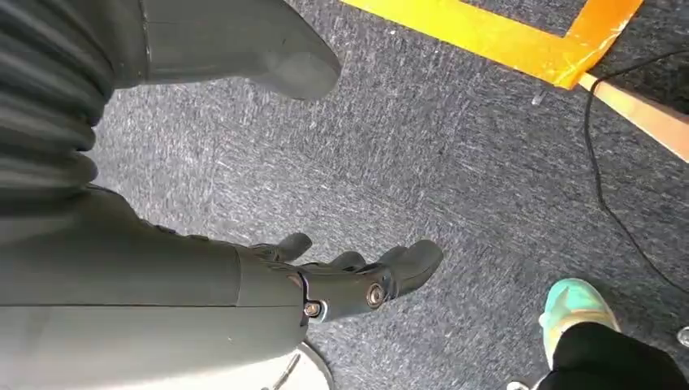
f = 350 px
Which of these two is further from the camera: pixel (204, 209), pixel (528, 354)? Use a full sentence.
Seen from the camera, of pixel (204, 209) and pixel (528, 354) the further one is pixel (204, 209).
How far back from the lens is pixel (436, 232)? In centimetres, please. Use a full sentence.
The photo places pixel (436, 232) at a depth of 76.5 cm.
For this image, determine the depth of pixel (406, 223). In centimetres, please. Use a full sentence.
Pixel (406, 223) sits 78.5 cm from the camera.
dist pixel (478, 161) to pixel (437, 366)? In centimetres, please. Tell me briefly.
Straight-line distance, pixel (478, 161) to pixel (437, 366): 57.9 cm.
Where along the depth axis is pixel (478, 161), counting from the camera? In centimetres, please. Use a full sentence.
Pixel (478, 161) appears at a camera distance of 66.5 cm.
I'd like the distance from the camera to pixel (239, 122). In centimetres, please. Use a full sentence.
The depth of pixel (239, 122) is 84.9 cm.
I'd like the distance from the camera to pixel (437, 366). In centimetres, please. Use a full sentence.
The z-distance from the camera to pixel (437, 366) is 92.5 cm.
